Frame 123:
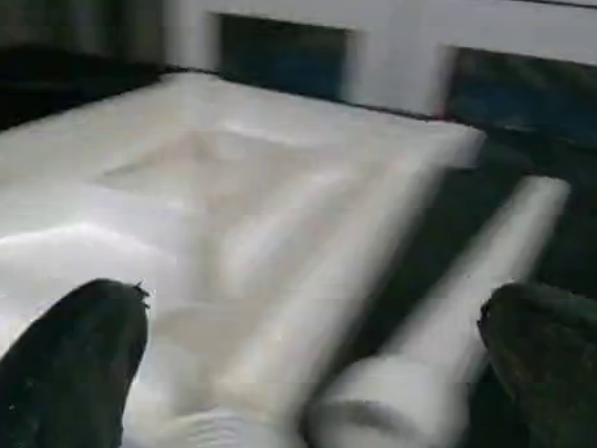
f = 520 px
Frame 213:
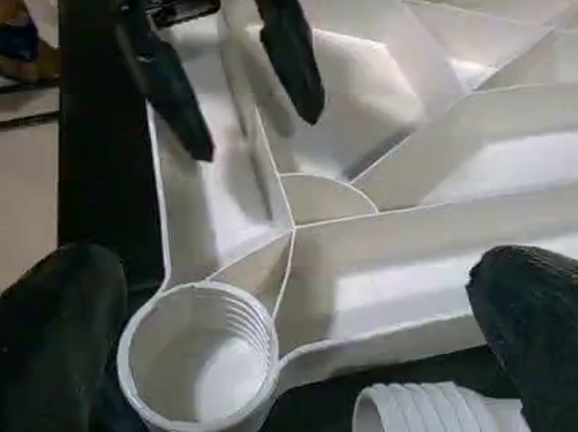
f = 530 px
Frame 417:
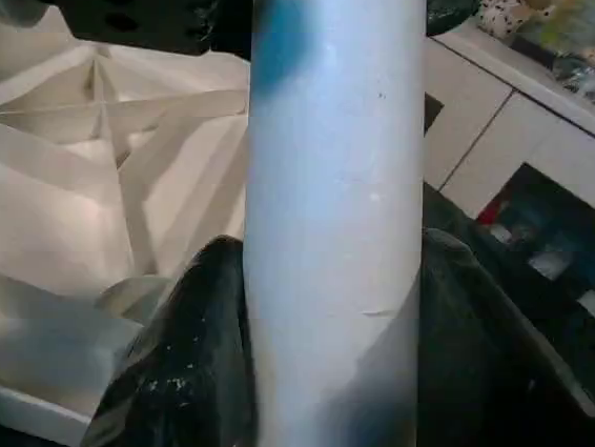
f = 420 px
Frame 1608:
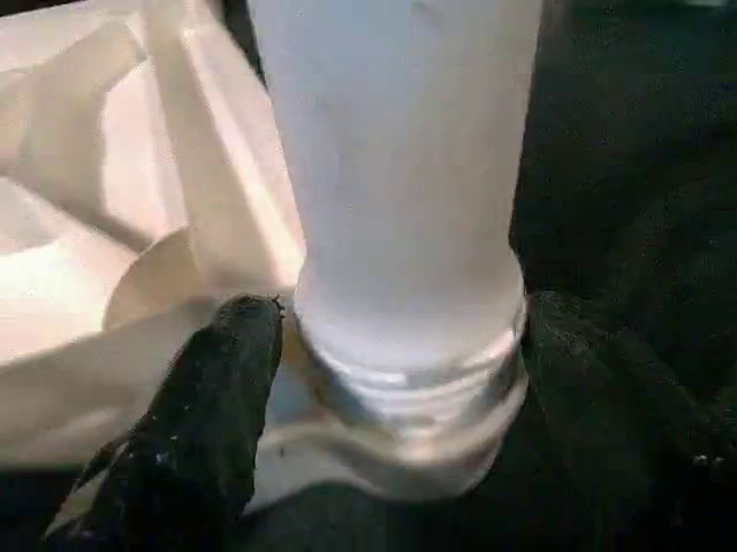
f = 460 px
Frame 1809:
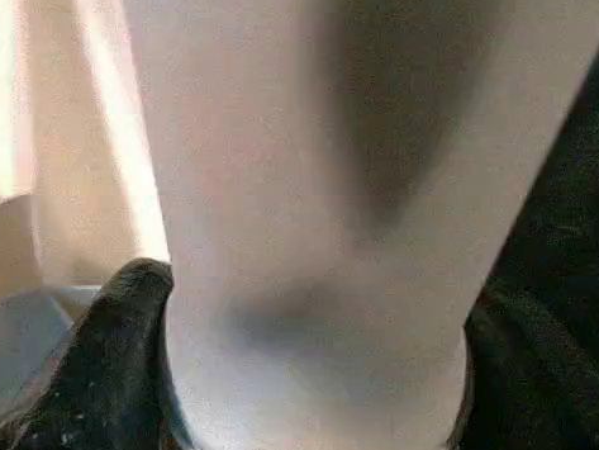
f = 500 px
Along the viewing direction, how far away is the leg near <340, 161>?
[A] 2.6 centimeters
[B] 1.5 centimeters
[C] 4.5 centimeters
C
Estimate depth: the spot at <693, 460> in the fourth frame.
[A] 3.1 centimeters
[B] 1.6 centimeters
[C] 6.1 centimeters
C
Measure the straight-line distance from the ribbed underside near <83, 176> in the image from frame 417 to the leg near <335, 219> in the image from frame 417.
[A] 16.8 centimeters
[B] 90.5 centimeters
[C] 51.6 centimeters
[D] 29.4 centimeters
D
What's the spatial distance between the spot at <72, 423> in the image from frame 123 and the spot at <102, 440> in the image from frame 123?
1.1 centimeters
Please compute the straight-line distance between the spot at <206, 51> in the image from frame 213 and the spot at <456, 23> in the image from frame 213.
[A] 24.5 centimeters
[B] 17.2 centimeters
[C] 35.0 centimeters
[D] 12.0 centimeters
B
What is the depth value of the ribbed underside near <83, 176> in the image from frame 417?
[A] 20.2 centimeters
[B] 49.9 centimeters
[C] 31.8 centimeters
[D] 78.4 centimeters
C
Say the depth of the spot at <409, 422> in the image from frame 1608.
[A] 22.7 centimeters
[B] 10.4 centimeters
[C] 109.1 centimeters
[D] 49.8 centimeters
B
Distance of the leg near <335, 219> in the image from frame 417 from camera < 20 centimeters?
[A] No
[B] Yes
B
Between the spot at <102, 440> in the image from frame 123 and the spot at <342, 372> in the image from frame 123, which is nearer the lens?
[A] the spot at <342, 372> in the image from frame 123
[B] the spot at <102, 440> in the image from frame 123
B
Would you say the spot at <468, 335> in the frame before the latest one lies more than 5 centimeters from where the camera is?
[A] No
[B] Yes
B
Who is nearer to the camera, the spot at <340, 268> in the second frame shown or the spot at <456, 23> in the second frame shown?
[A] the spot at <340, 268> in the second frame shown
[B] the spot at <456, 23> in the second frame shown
A
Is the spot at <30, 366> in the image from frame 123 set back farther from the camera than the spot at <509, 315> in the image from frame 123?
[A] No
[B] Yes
A
